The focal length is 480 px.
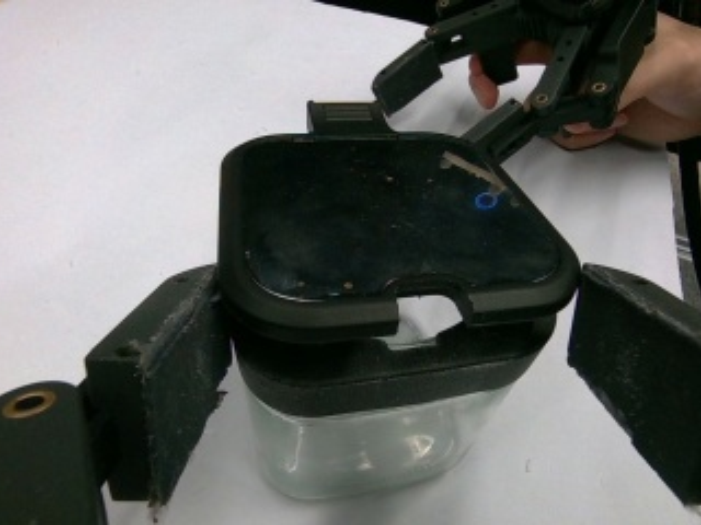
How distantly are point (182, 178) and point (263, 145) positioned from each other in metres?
0.16

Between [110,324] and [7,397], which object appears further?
[110,324]

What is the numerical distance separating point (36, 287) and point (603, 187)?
29.5 centimetres

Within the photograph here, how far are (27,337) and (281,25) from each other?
307mm

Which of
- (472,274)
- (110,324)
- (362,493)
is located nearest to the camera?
(472,274)

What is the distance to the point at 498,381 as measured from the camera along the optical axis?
4.24 inches

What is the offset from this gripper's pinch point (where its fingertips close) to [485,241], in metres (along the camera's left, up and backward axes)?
(-0.015, 0.012, 0.021)

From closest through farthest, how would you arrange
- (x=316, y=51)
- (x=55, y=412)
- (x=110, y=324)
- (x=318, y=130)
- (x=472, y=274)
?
1. (x=55, y=412)
2. (x=472, y=274)
3. (x=318, y=130)
4. (x=110, y=324)
5. (x=316, y=51)

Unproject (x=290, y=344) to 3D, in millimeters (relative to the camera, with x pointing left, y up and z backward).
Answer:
(11, -15, -86)

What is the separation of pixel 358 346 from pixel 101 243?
17.6 cm

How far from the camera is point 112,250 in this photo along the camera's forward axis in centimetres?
21.9

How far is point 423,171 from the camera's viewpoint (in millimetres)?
112

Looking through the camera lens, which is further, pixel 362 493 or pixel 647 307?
pixel 362 493

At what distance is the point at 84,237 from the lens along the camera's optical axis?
8.78 inches

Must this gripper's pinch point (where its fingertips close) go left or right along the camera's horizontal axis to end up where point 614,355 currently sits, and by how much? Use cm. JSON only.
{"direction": "right", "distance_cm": 3.7}

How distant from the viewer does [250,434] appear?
0.542ft

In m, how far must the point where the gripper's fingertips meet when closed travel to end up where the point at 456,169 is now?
0.03

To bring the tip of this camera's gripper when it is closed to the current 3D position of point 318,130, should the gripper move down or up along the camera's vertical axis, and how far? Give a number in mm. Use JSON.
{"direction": "up", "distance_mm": 43}

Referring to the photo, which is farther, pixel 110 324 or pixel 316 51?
pixel 316 51

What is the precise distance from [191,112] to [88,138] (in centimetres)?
6.0

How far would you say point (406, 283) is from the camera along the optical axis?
8.3 centimetres

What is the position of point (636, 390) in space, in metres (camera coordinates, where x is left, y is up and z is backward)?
(-0.049, -0.022, -0.080)

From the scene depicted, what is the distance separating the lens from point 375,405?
10.2cm

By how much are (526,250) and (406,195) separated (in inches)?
1.07

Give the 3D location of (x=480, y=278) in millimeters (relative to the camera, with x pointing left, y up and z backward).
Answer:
(-24, -3, -86)

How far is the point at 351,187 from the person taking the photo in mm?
102

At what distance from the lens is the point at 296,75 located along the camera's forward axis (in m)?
0.33
